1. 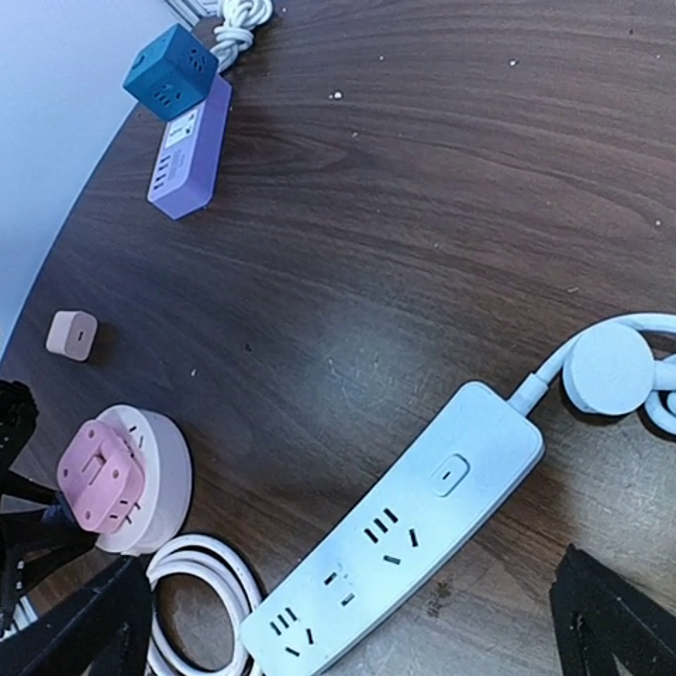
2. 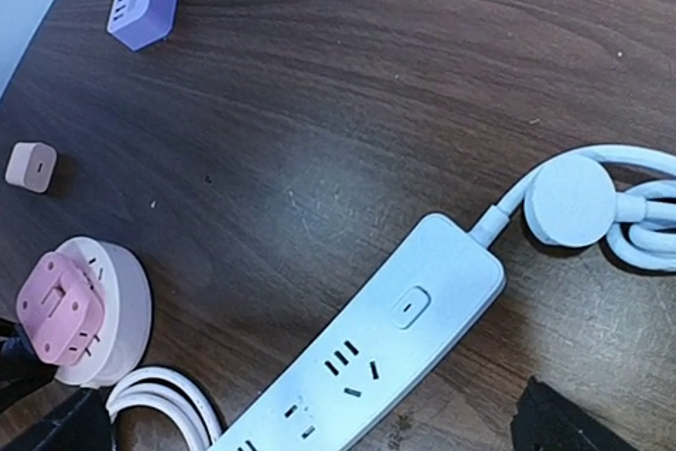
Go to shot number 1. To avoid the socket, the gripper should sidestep right.
